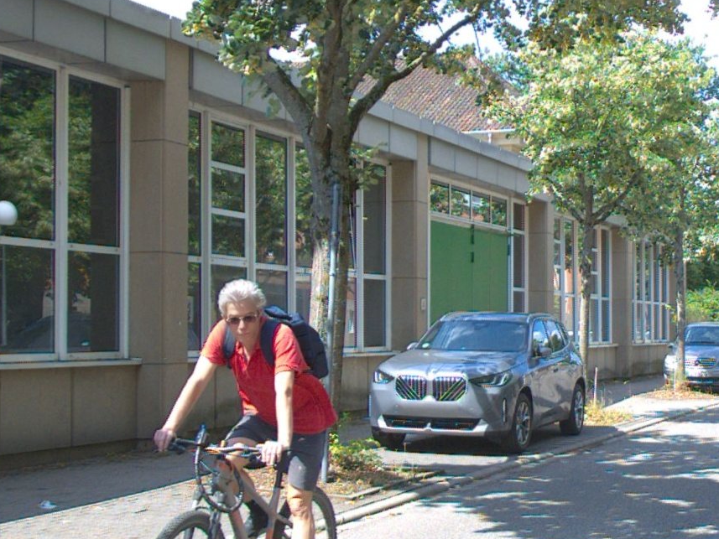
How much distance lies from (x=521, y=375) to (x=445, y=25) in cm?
444

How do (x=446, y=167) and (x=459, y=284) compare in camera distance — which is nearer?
(x=446, y=167)

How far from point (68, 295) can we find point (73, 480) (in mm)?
2507

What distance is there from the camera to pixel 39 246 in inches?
585

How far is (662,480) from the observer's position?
1334 centimetres

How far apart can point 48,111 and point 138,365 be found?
346 centimetres

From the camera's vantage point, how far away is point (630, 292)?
122 ft

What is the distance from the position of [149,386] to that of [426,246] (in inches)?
330

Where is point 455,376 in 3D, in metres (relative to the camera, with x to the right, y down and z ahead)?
(1.13, 1.20, 15.90)

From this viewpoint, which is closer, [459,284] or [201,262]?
[201,262]

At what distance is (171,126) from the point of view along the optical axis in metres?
16.3

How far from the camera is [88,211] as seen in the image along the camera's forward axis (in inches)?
681

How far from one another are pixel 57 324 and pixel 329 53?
16.1ft

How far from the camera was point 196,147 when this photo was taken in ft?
58.3

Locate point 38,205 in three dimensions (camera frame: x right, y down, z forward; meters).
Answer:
(-4.01, -0.76, 17.75)

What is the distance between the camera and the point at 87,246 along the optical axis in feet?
56.8

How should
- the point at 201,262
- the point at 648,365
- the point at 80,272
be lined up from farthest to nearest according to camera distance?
1. the point at 648,365
2. the point at 201,262
3. the point at 80,272

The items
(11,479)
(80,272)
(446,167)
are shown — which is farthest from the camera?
(446,167)

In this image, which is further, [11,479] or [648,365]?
[648,365]

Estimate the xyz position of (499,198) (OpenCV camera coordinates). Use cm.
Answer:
(295, -143, 2851)

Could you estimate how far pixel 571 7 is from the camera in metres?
14.7

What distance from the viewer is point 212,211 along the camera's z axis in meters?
18.0

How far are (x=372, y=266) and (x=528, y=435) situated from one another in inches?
289
